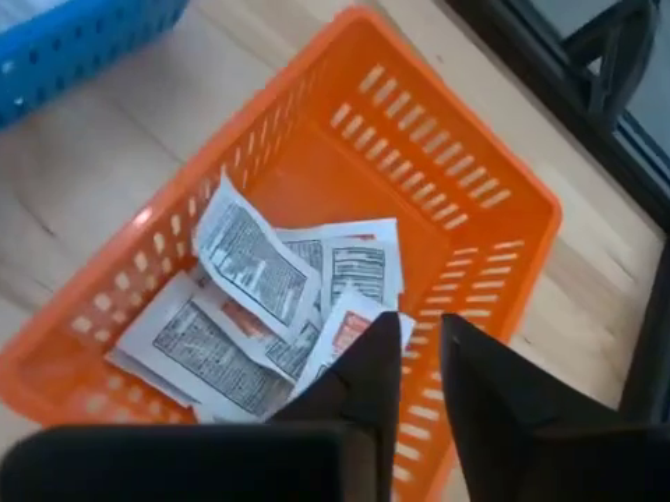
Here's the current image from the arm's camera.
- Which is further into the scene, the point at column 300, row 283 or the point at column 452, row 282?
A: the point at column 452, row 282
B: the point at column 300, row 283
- A
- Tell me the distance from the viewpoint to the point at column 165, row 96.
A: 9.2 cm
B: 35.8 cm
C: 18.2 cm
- C
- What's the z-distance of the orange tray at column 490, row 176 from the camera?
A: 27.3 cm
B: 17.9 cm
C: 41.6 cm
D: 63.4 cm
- B
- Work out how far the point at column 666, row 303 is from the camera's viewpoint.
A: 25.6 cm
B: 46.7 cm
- A
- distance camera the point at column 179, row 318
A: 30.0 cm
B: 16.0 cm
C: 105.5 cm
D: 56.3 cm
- B
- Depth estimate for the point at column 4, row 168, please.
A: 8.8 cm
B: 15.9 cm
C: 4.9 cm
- B
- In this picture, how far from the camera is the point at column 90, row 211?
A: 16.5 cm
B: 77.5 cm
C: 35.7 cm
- A
